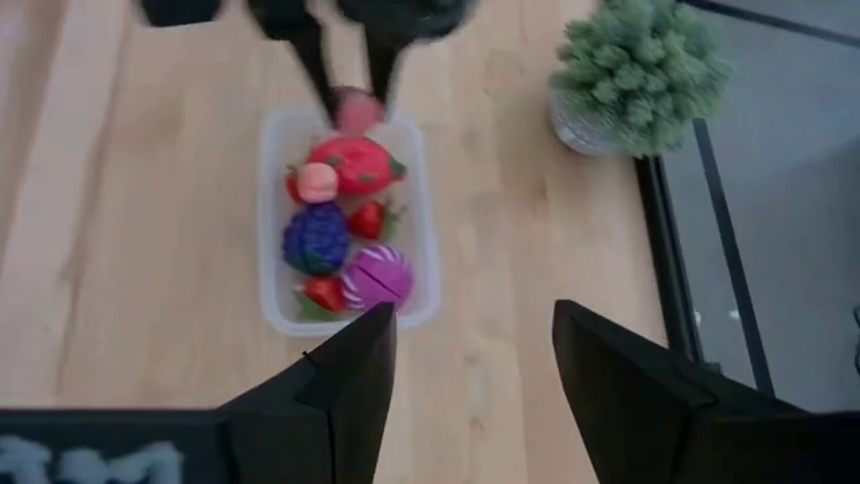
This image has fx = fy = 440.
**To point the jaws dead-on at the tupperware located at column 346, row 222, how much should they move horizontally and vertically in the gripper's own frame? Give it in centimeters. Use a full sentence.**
The sideways and vertical offset from the gripper's axis to the tupperware located at column 346, row 222 is 7.5 centimeters to the left and 4.3 centimeters down.

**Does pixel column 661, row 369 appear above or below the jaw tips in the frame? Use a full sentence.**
In the frame, pixel column 661, row 369 is below the jaw tips.

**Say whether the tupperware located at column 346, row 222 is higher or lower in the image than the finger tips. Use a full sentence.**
In the image, the tupperware located at column 346, row 222 appears higher than the finger tips.

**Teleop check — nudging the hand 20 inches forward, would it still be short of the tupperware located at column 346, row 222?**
No

